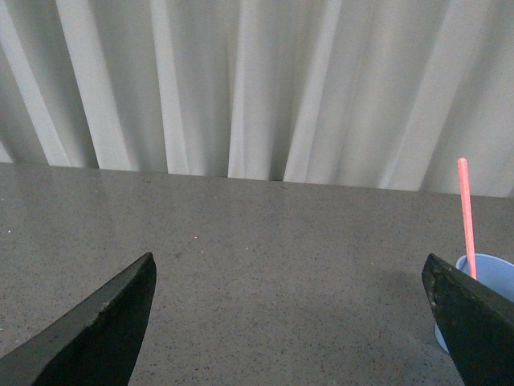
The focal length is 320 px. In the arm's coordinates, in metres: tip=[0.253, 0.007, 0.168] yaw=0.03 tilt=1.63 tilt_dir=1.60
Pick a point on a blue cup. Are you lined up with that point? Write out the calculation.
Blue cup: at (495, 273)
Spot straight below the gripper: below the picture
Error right in the picture ≈ 0.258 m
Error up in the picture ≈ 0.190 m
Picture right, in the arm's axes = (cos(yaw), sin(yaw)) = (cos(0.03), sin(0.03)) = (1.000, 0.030)
Picture up, in the arm's axes = (-sin(yaw), cos(yaw)) = (-0.030, 1.000)
Move = error right · picture right + error up · picture up = 0.258 · (1.000, 0.030) + 0.190 · (-0.030, 1.000) = (0.252, 0.198) m
New position = tip + move = (0.253, 0.007) + (0.252, 0.198) = (0.505, 0.205) m
Distance to move = √(0.252² + 0.198²) = 0.320 m
Lined up (within 0.02 m)? 0.320 ≥ 0.02, so no
